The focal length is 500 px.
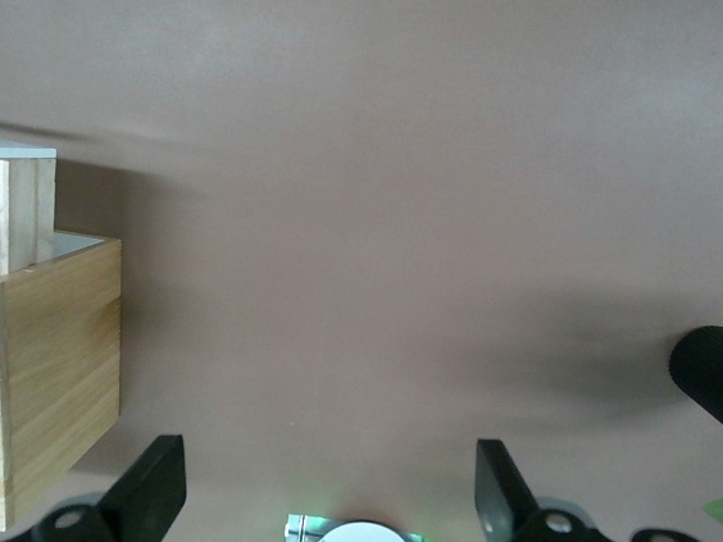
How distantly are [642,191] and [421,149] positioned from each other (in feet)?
0.86

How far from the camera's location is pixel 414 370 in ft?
2.11

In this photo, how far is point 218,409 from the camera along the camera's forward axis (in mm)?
674

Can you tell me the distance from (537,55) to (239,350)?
0.50m

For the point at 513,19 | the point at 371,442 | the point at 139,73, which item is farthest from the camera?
the point at 371,442

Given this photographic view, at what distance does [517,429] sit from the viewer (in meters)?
0.66

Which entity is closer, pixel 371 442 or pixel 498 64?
pixel 498 64

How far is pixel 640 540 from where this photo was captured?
0.320 feet

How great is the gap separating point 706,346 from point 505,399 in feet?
0.79

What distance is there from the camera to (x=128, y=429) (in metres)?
0.69

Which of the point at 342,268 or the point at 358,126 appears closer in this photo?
the point at 358,126

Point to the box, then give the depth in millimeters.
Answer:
(45,369), 508 millimeters

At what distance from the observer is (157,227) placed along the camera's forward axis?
0.61 metres

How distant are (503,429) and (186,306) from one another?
1.462 feet

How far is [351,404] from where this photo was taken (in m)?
0.66

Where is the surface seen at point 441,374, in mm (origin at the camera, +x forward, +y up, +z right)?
(643, -135, 104)

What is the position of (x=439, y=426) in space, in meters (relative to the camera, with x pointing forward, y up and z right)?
(0.663, -0.208, 0.104)

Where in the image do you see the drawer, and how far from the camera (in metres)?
[7,209], 0.436 metres

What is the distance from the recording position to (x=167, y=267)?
2.048ft
